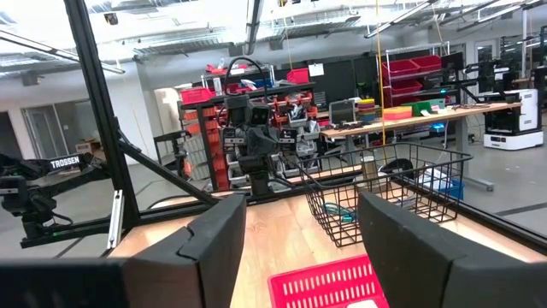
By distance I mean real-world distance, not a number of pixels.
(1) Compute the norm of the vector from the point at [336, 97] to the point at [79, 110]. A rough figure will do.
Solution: Just about 4.5m.
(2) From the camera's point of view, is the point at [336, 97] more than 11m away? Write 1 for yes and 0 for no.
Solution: 0
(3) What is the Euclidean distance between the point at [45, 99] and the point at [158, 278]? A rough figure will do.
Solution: approx 6.3m
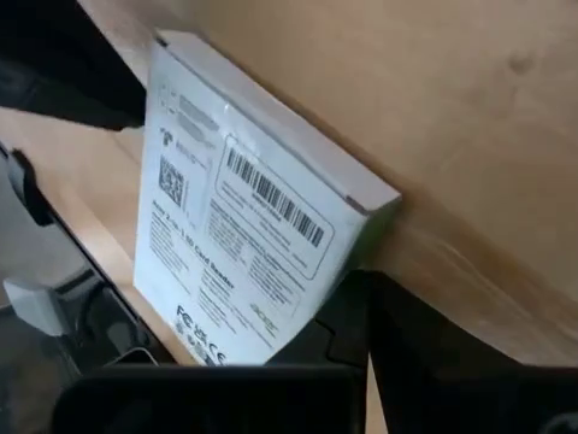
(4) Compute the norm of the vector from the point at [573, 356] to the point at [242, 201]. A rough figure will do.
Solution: Just about 0.1m.
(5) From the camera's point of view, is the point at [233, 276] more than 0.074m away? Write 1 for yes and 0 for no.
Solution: 1
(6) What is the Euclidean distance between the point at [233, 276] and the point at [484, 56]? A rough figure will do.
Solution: approx 0.1m
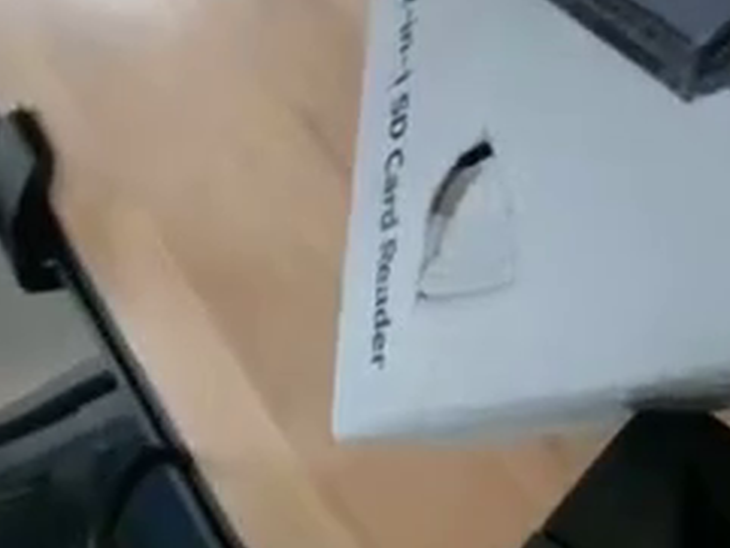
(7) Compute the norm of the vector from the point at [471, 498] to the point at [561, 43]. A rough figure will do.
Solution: Just about 0.1m.
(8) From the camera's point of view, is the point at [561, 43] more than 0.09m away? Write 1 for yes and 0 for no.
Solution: 1
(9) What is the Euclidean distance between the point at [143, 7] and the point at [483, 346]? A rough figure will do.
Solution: approx 0.2m
